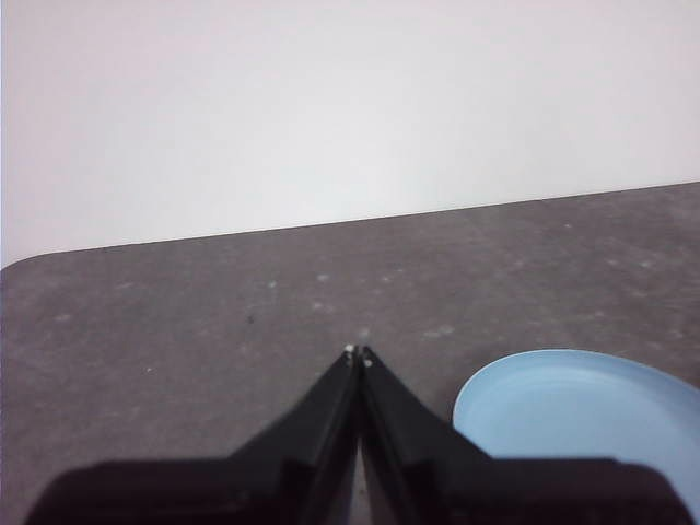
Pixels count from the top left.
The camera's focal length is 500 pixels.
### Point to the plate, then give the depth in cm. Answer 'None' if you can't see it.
x=580, y=420, 39.5 cm

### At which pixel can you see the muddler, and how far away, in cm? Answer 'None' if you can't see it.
None

